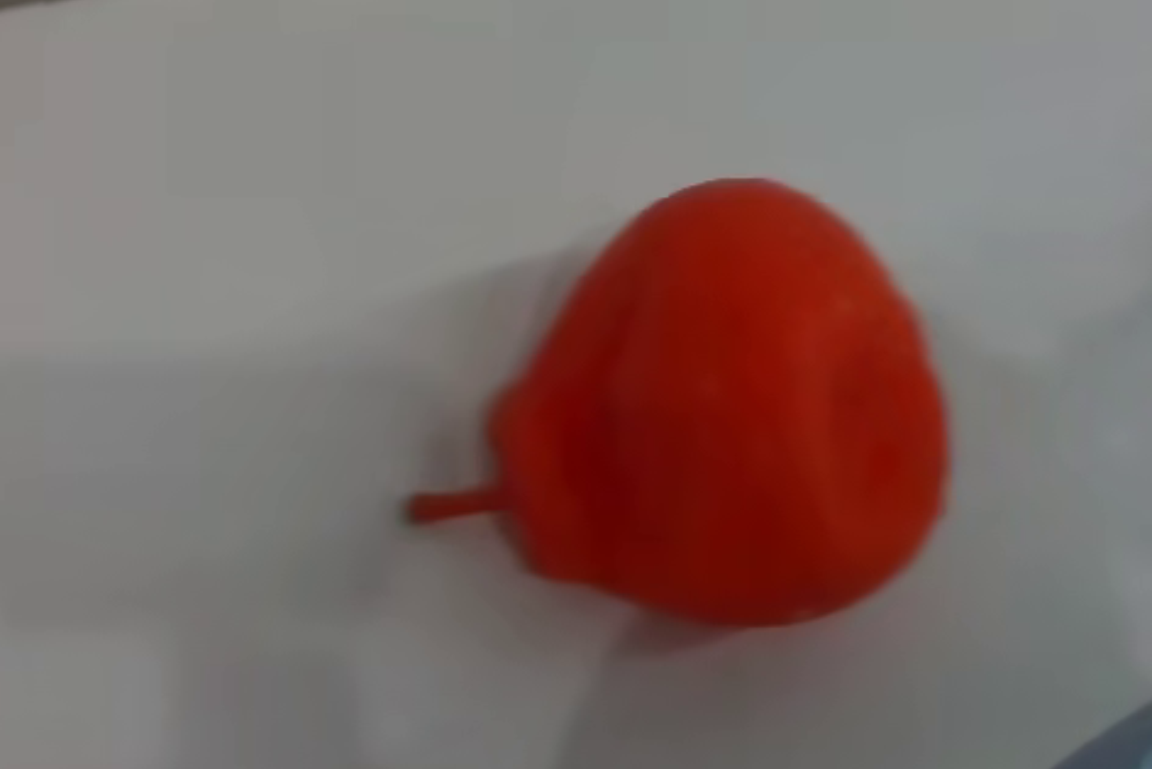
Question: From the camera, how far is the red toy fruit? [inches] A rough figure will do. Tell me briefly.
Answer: I'd estimate 10 in.

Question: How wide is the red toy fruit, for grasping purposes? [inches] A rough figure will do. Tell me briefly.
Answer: 3 in wide.

